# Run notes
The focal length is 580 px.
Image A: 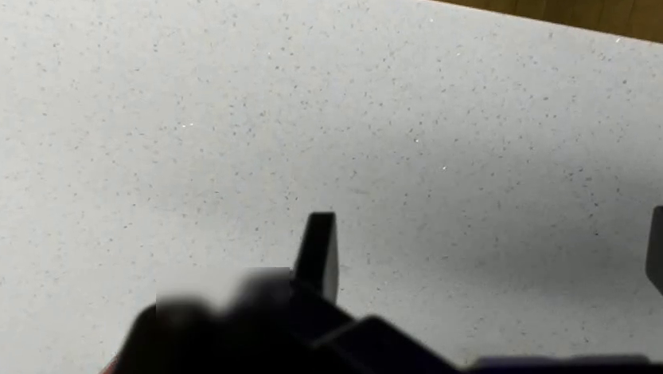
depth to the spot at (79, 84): 19.8 in
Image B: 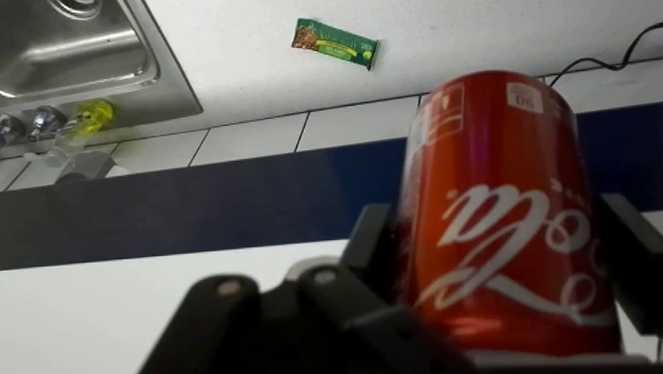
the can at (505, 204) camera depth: 5.4 in
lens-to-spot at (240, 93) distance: 40.8 in
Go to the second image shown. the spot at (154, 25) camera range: 38.4 in
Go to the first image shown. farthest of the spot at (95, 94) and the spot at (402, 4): The spot at (95, 94)
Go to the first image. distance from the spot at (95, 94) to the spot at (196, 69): 3.7 in
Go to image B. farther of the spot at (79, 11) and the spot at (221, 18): The spot at (79, 11)
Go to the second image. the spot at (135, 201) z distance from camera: 13.7 in
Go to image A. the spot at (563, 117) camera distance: 16.9 in
